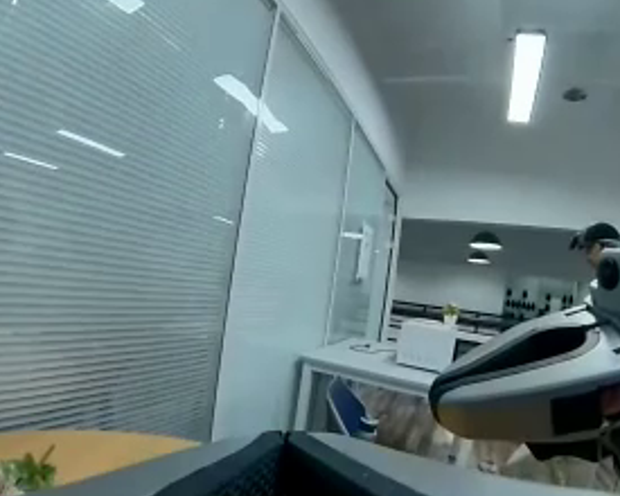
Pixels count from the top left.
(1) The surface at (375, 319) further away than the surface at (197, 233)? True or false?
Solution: True.
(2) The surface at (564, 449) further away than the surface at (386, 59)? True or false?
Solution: False.
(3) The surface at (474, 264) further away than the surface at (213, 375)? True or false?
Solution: True.
